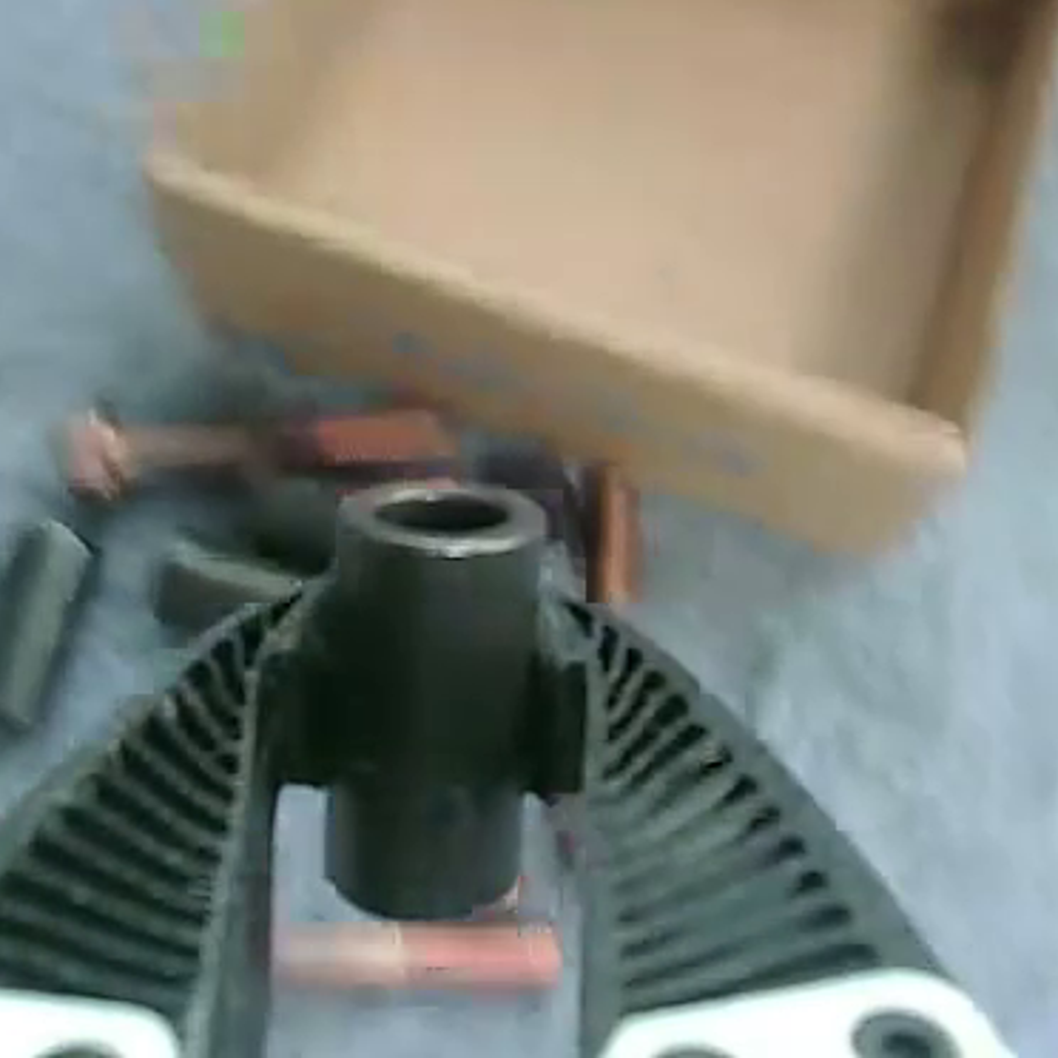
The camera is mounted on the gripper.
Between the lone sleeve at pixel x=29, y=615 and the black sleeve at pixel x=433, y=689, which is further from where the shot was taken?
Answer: lone sleeve
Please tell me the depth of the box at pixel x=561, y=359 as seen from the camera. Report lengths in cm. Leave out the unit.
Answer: 23.1
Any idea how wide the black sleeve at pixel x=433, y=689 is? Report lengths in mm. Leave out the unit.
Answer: 18
